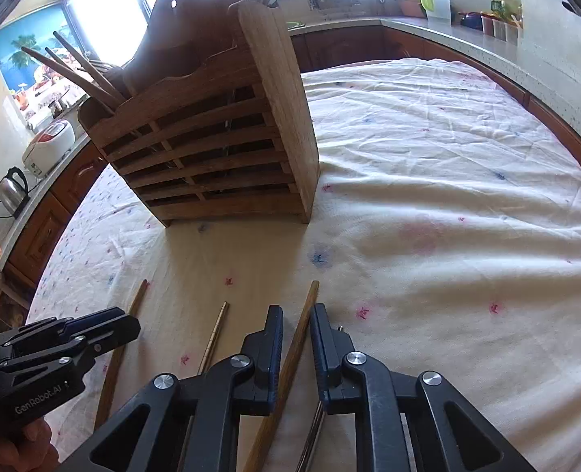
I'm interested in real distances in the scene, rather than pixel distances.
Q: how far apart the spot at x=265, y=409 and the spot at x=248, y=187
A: The distance is about 5.0 in.
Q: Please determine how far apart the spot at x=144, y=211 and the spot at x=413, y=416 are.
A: Roughly 11.2 in in a straight line.
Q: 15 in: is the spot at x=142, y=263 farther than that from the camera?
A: No
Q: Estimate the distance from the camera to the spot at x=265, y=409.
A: The depth is 2.5 in.
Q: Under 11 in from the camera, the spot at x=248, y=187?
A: Yes
